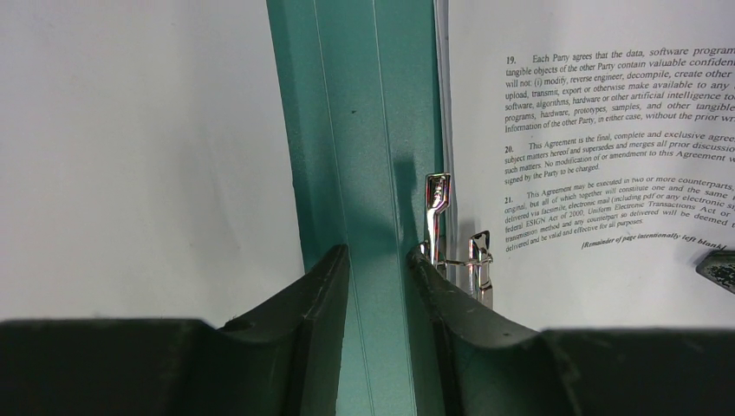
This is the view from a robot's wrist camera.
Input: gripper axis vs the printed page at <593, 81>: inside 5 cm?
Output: No
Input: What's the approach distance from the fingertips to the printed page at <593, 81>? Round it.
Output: 6 cm
